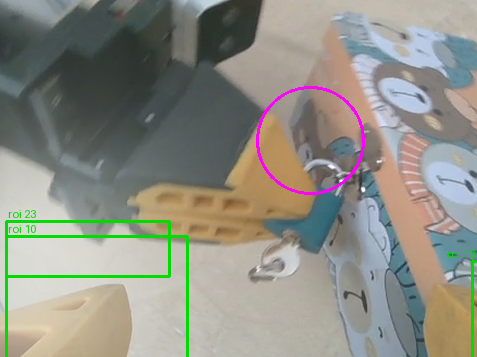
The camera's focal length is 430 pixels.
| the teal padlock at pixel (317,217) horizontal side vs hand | right |
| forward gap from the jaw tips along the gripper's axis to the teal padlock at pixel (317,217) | 6.9 cm |
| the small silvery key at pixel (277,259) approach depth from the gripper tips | 5.7 cm |
